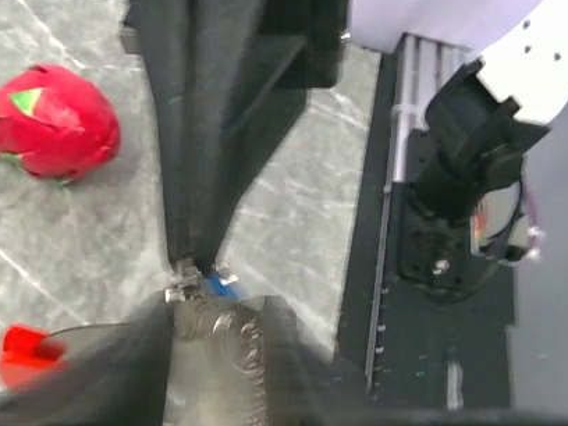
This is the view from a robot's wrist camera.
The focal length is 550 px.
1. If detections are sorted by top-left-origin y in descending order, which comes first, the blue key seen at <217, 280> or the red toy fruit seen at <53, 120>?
the blue key
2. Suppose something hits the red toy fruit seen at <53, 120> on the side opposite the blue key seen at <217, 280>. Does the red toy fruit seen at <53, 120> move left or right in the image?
right
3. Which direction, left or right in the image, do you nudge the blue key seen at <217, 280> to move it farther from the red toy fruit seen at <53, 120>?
right
